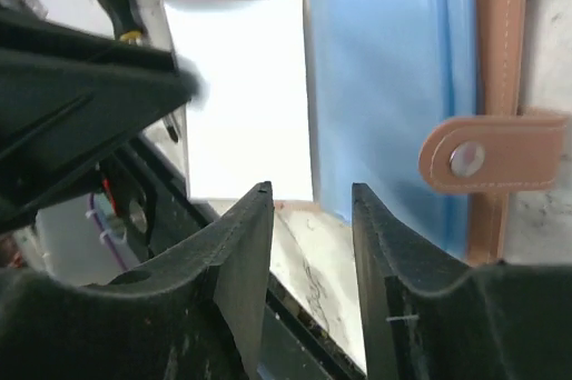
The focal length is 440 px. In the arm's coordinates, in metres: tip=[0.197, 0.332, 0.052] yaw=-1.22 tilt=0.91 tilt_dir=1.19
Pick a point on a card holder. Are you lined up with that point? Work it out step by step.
Card holder: pixel (506, 147)
Going straight down, the gripper lands at: (363, 170)
Offset right in the image: about 0.054 m
Offset up in the image: about 0.023 m
Image right, in the arm's axes = (cos(yaw), sin(yaw)) = (cos(-1.22), sin(-1.22)) = (0.344, -0.939)
Image up, in the arm's axes = (-sin(yaw), cos(yaw)) = (0.939, 0.344)
Move = offset right * image right + offset up * image up = 0.054 * (0.344, -0.939) + 0.023 * (0.939, 0.344) = (0.040, -0.043) m
Goal = tip + move = (0.197, 0.332) + (0.040, -0.043) = (0.237, 0.289) m
Length of the move = sqrt(0.040^2 + (-0.043)^2) = 0.059 m
Lined up (within 0.02 m)? 0.059 >= 0.02, so no
